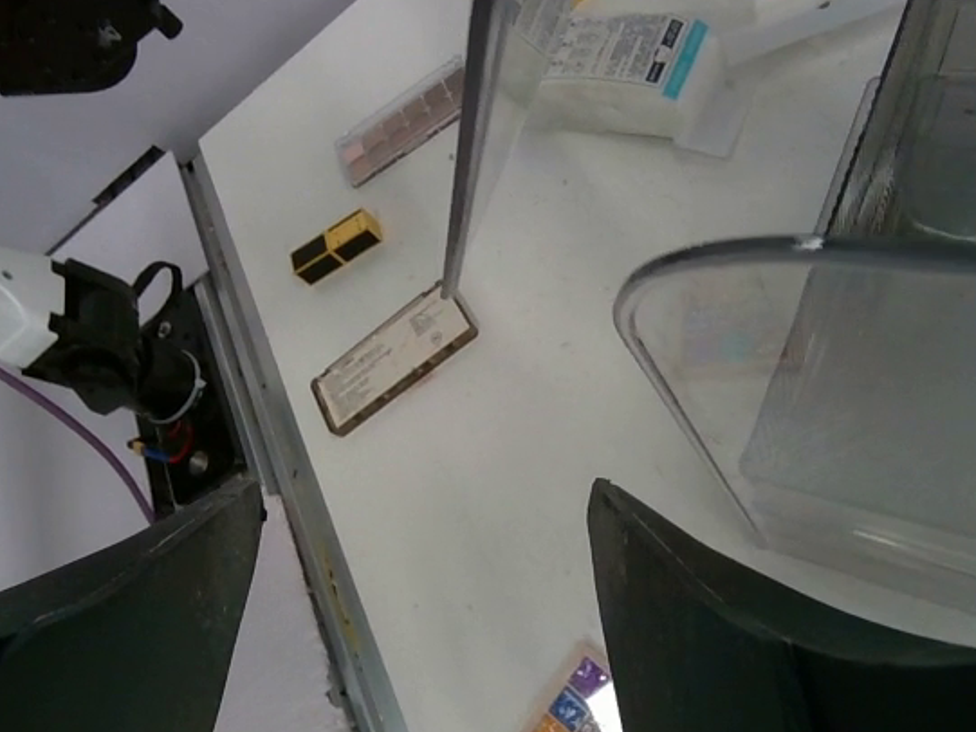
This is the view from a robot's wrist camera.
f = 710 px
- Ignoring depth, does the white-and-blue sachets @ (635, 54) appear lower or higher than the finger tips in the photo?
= higher
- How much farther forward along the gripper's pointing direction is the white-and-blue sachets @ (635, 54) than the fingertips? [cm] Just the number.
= 39.6
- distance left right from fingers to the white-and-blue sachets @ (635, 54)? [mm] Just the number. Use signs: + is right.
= +123
